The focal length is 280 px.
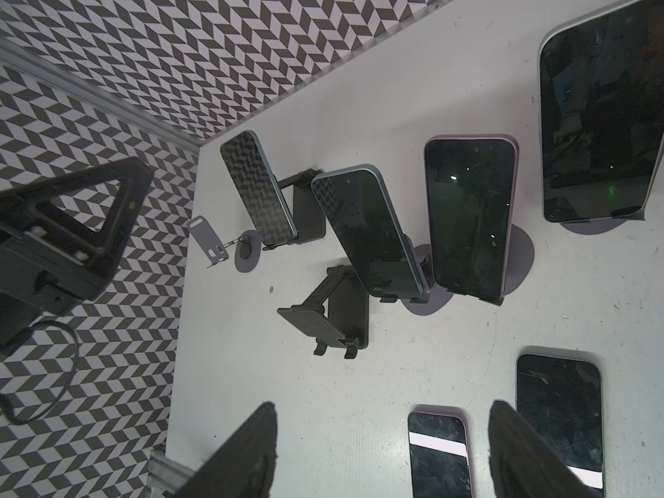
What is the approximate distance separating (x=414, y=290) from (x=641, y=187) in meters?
0.196

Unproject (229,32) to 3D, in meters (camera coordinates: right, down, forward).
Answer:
(-0.165, -0.339, 0.516)

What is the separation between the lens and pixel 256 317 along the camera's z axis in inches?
21.58

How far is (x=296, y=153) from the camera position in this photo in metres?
0.550

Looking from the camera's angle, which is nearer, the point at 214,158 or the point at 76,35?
the point at 76,35

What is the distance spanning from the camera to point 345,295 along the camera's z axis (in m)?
0.411

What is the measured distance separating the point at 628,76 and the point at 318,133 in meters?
0.435

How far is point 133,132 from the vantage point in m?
0.749

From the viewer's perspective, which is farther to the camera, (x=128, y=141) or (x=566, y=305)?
(x=128, y=141)

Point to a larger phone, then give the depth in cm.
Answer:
(609,108), 15.5 cm

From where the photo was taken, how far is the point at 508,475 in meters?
0.069

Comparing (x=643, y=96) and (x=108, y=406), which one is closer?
(x=643, y=96)

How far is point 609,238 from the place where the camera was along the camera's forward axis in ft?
0.749

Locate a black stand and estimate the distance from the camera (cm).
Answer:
(309,216), 49.0 cm

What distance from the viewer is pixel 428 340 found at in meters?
0.326

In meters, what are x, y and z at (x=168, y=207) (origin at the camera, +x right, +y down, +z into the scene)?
(-0.395, -0.092, 0.764)

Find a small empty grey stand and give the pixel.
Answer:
(208, 241)

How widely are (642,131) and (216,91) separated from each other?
0.687 m

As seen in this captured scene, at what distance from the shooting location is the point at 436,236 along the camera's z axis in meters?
0.253

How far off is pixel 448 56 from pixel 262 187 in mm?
311
